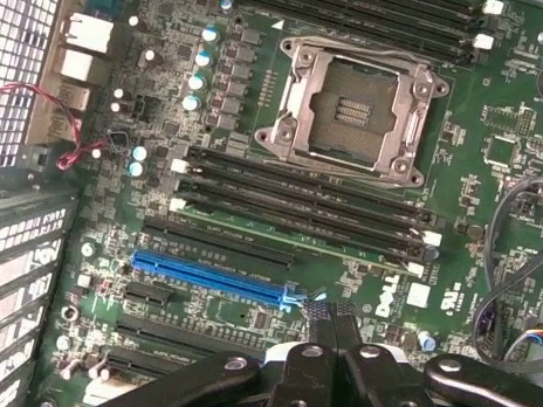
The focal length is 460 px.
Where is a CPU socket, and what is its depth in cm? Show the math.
Location: (357, 102)
Edge pixels: (285, 91), (422, 128)
Apparent size = √((422 - 285)² + (128 - 91)²) = 142 px
Physical size ≈ 8.4 cm
Depth = focal length × physical size / apparent size = 460 × 8.4 / 142 = 27.2 cm
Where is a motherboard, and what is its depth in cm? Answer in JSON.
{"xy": [321, 116], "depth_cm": 27.3}
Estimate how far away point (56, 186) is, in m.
0.26
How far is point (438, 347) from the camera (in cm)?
27.8
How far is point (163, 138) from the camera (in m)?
0.28
